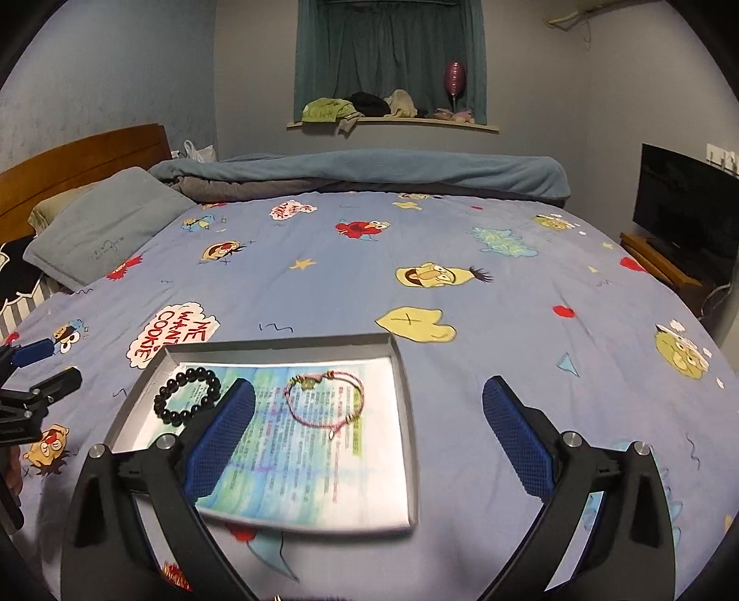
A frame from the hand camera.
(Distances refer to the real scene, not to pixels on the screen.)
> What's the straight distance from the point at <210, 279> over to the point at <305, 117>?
72.1 in.
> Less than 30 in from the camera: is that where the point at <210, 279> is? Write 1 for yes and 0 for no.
1
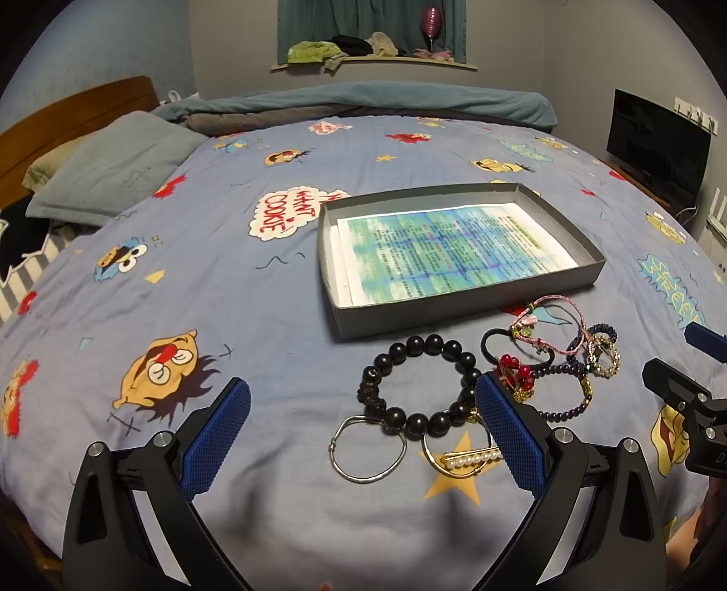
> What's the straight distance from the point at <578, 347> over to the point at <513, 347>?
2.5 in.
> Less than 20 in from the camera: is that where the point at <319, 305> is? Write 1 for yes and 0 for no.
1
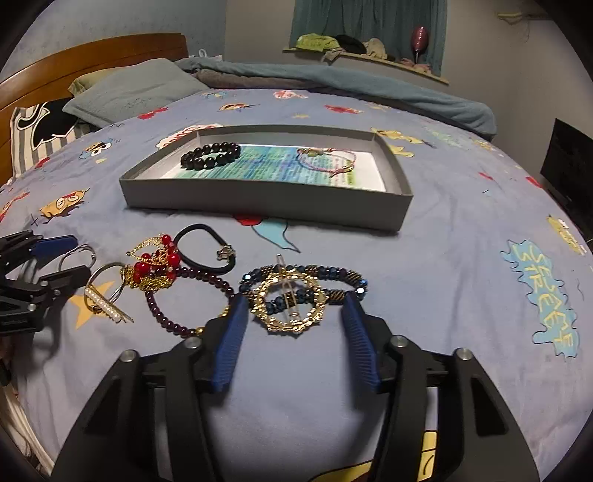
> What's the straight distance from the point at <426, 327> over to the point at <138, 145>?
21.3 in.
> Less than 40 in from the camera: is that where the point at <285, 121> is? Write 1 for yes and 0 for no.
1
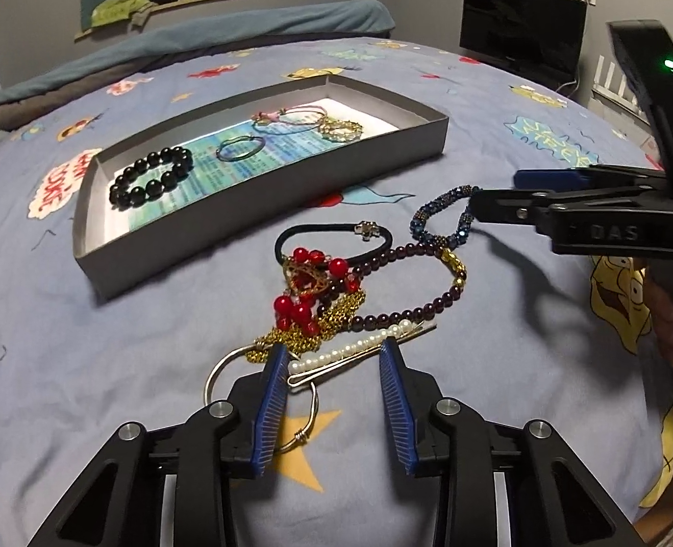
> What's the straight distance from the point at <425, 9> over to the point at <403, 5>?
10.7 in.
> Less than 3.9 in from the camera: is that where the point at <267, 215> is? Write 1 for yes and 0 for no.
0
